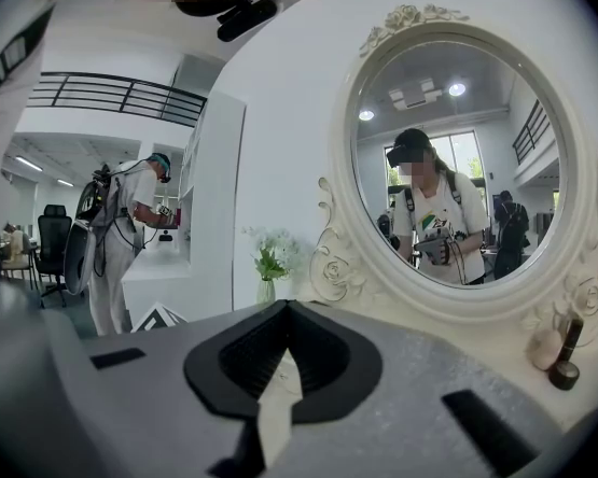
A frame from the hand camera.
Of pixel (x=406, y=163) and pixel (x=308, y=247), the camera is closer to pixel (x=406, y=163).
From the viewpoint of this photo, pixel (x=309, y=78) is 42.5 cm away.
Straight-line distance, pixel (x=426, y=128) to pixel (x=406, y=163): 8.7 cm.
Pixel (x=349, y=145) has a depth from the camera of 34.3 cm.
Pixel (x=426, y=128) lies at roughly 24.1 cm from the camera.
Pixel (x=436, y=196) lies at roughly 24.8 cm from the camera.
Relative to the camera, pixel (x=164, y=262) sits at a depth of 97.6 cm.
